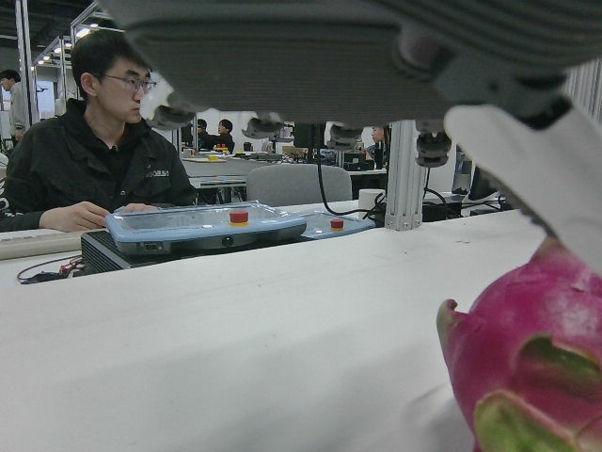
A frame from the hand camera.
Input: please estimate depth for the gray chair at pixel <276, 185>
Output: 1.507 m
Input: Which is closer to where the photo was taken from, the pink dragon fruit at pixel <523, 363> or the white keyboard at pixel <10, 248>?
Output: The pink dragon fruit
